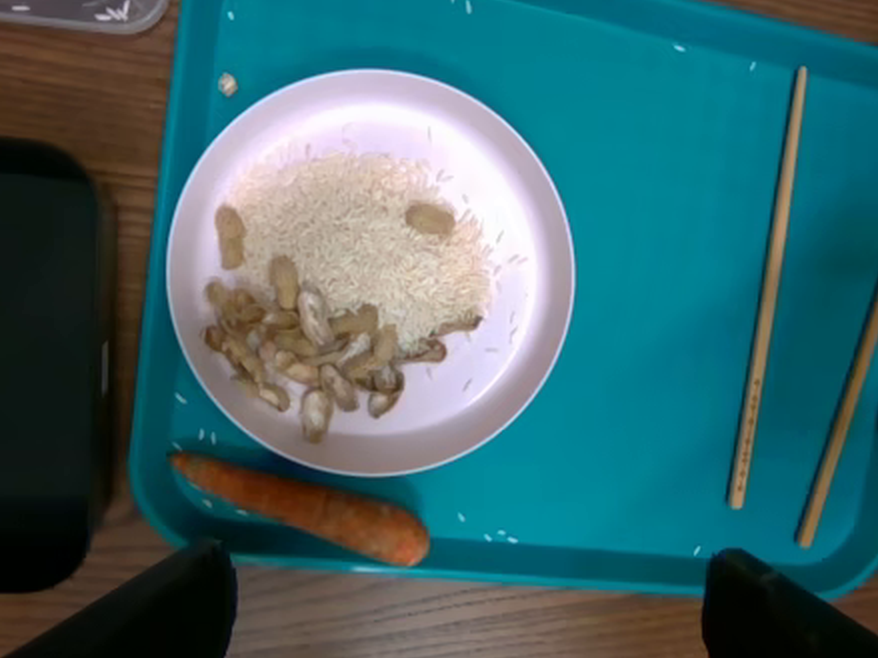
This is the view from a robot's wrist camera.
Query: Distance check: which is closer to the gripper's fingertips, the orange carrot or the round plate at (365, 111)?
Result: The orange carrot
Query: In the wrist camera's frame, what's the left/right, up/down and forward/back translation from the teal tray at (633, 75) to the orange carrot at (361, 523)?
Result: 13.4 cm left, 22.1 cm down, 2.8 cm back
